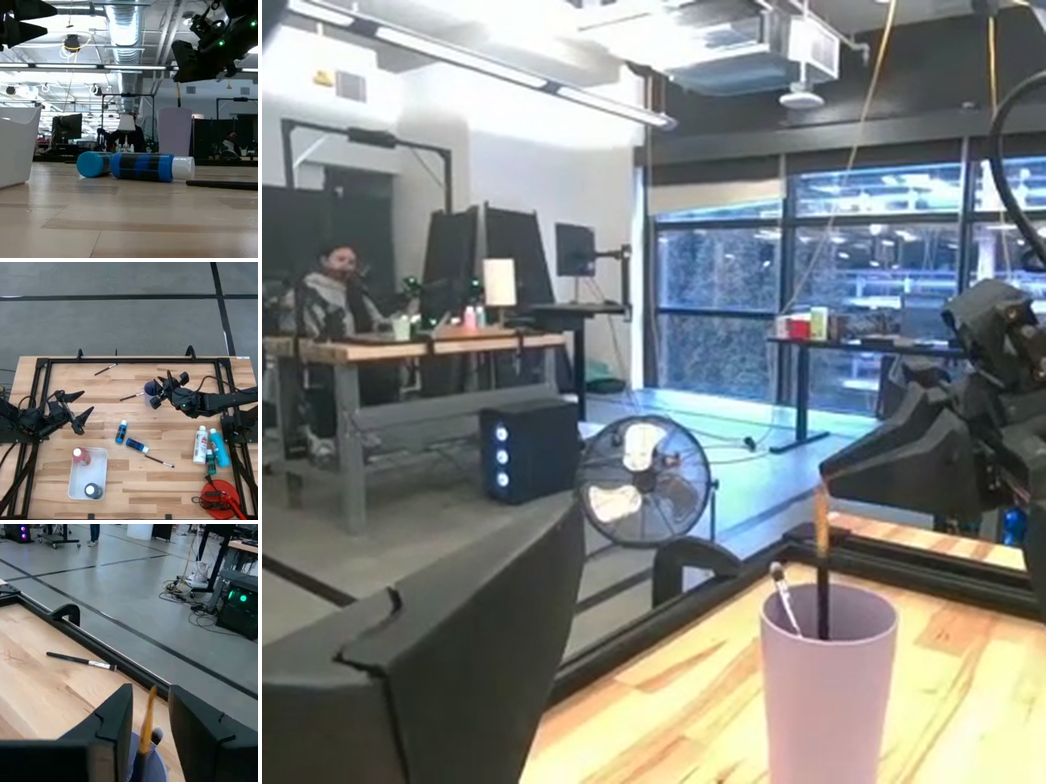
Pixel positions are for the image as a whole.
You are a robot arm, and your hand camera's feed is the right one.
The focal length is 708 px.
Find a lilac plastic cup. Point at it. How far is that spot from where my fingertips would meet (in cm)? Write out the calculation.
Where the fingertips would meet: at (821, 522), depth ≈ 11.0 cm
Lilac plastic cup: at (829, 680), depth ≈ 36.1 cm
Ahead = object depth − fingertip depth = 36.1 − 11.0 = 25.1 cm
Right of the fingertips ≈ 2.7 cm
Down from the fingertips ≈ 12.6 cm
Total distance = √(ahead² + right² + down²) = √(25.1² + 2.7² + 12.6²) = 28.2 cm
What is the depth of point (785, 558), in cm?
79.3
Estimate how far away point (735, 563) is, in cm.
71.4
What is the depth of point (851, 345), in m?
4.578
